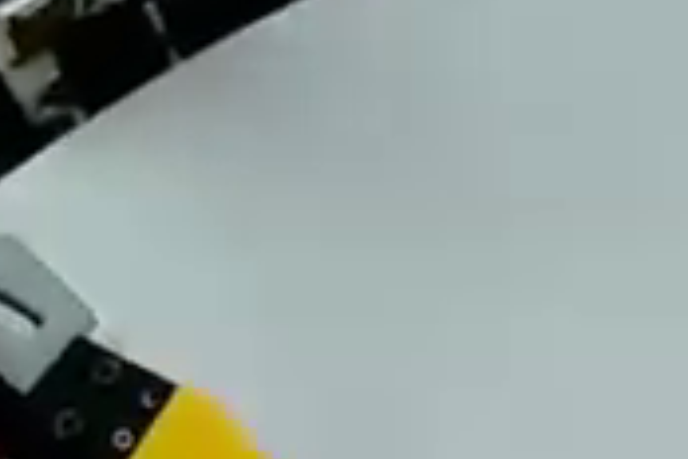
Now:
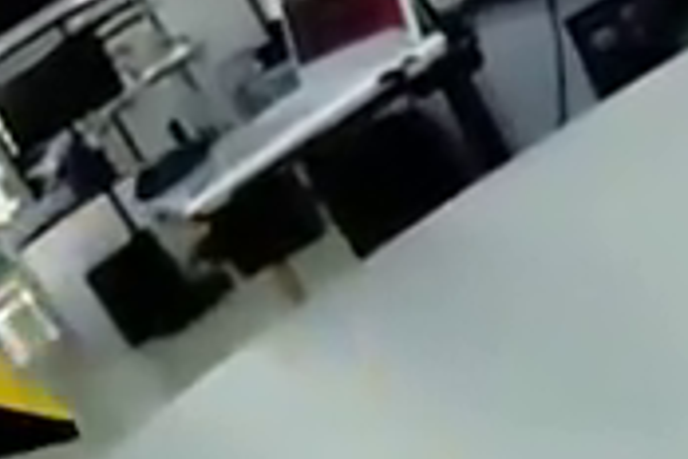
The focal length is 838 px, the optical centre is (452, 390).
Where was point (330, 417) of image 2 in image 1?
[114, 204]
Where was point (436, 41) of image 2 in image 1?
out of view
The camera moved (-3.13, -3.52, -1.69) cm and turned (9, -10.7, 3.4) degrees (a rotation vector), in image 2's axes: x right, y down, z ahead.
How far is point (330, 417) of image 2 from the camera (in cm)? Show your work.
Match in image 1: (114, 204)
Lens distortion: too large to triangulate
Depth ≈ 43.4 cm
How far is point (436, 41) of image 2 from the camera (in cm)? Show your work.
Match in image 1: out of view, so can't triangulate
Depth ≈ 66.3 cm
